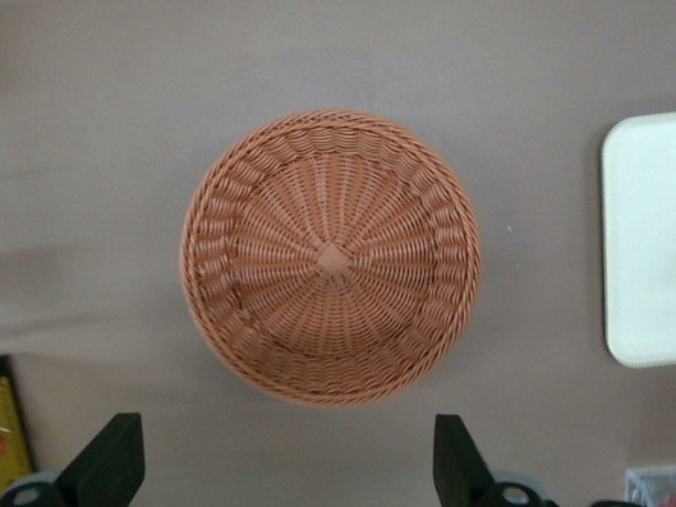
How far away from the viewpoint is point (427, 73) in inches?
20.17

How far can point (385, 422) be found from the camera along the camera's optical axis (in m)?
0.57

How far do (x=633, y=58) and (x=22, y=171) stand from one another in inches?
25.57

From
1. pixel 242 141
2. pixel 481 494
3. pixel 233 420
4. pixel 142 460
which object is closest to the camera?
pixel 481 494

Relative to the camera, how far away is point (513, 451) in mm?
571

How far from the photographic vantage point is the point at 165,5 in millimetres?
503

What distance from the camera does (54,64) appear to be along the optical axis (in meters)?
0.51

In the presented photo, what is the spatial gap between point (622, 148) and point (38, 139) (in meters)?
0.61

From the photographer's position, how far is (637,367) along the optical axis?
1.821 feet

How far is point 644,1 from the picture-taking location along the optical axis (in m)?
0.50

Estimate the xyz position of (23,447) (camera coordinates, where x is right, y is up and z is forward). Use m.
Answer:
(-0.361, -0.223, 0.555)

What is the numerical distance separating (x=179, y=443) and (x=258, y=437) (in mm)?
94

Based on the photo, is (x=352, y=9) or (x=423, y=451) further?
(x=423, y=451)

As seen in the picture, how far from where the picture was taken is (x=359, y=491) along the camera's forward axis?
0.58 metres

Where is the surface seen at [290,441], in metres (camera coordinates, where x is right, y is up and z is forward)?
(-0.055, -0.219, 0.570)

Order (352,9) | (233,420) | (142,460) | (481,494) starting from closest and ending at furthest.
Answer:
(481,494) < (142,460) < (352,9) < (233,420)

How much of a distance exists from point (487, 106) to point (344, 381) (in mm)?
321

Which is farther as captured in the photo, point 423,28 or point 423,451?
point 423,451

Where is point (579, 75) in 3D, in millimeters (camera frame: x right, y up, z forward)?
(247, 182, 513)

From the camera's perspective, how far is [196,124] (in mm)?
519

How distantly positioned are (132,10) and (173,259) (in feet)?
0.85

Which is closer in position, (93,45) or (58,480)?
(58,480)

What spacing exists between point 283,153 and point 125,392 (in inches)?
12.93
